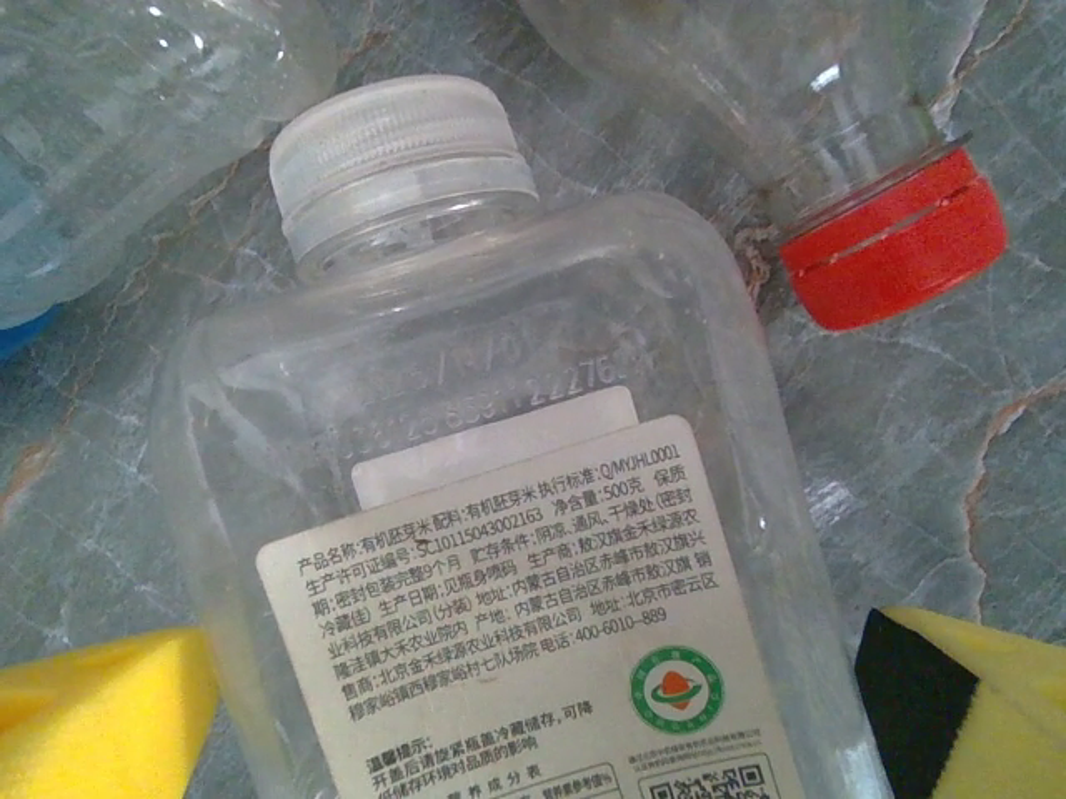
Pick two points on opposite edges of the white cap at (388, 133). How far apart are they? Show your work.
True size ≈ 1.8 cm
Edges: (375, 83), (408, 205)
Size in the image = sqrt((408 - 375)^2 + (205 - 83)^2) = 126 px
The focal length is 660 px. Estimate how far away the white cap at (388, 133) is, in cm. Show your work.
Distance = focal length * true size / size in the image = 660 * 1.8 / 126 = 9.4 cm
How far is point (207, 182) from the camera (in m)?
0.135
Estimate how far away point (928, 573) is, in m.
0.140
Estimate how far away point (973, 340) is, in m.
0.137
